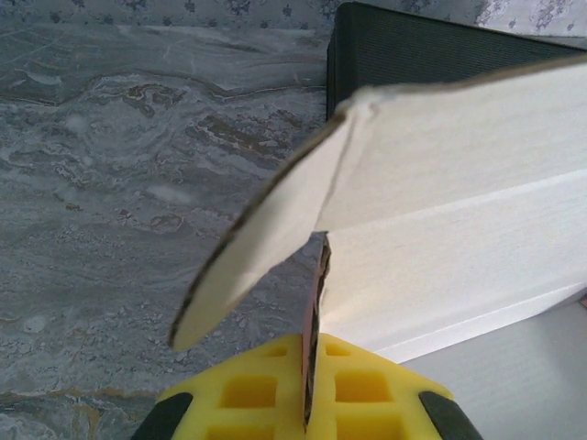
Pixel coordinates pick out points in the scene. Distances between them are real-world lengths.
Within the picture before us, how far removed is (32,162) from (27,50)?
156mm

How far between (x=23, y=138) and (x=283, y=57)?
26.4 cm

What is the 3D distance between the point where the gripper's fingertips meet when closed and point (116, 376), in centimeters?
14.5

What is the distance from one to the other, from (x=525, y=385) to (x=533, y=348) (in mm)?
24

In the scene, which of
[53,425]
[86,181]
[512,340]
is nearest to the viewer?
[53,425]

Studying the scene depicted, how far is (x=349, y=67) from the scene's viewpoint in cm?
29.1

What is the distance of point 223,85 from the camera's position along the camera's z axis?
0.354 metres

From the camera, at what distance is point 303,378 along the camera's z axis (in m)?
0.067

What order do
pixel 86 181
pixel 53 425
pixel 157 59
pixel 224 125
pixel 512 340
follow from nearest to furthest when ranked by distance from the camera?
1. pixel 53 425
2. pixel 512 340
3. pixel 86 181
4. pixel 224 125
5. pixel 157 59

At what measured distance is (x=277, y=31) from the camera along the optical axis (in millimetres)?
437

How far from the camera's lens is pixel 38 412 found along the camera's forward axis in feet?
0.571

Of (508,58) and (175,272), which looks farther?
(508,58)

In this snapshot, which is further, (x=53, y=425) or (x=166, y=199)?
(x=166, y=199)

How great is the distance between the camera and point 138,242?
0.780 feet

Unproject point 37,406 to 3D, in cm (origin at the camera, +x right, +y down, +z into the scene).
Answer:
(-12.8, 9.2, 17.5)

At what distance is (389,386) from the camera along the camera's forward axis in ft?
0.214

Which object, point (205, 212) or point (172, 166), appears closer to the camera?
point (205, 212)

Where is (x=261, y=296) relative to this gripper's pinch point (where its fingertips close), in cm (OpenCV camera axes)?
(-2.4, 1.3, 13.6)

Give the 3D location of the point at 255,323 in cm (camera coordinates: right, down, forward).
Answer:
(-2.6, 6.2, 21.8)

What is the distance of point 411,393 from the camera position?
62mm

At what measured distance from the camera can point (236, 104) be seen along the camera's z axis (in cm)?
34.0

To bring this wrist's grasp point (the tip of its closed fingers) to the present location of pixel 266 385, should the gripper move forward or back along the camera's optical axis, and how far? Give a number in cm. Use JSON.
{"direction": "back", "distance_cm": 2.2}

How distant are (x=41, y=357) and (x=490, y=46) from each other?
17.19 inches

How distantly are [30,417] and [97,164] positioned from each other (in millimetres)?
171

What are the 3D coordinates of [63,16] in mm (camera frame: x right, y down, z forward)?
(-255, -222, 387)

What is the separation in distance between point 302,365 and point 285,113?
0.301 meters

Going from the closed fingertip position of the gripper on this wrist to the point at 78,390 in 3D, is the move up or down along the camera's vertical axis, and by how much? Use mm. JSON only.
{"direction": "down", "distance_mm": 52}
